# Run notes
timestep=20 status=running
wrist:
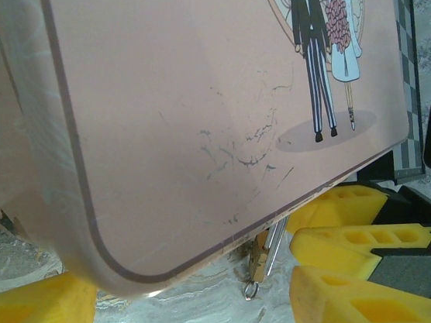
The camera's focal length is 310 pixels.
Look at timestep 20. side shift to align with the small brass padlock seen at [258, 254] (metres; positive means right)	0.05
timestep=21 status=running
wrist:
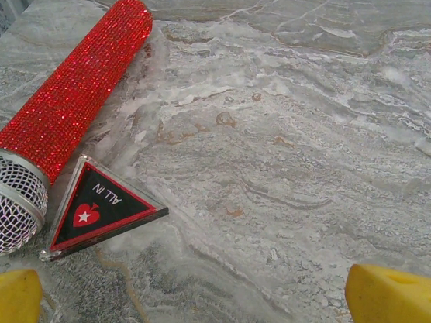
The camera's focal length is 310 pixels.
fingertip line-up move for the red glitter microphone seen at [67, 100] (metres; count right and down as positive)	(-0.08, -0.03)
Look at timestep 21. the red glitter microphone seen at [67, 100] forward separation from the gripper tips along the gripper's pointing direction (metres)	0.12
